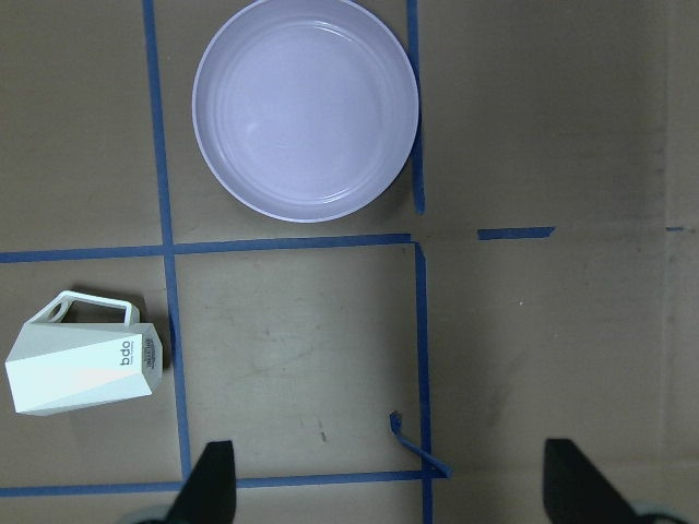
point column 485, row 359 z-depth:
49.8 cm
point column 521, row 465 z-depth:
51.0 cm
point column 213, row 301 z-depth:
48.8 cm
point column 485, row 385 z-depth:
50.0 cm
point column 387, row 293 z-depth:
48.9 cm
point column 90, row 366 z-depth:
42.5 cm
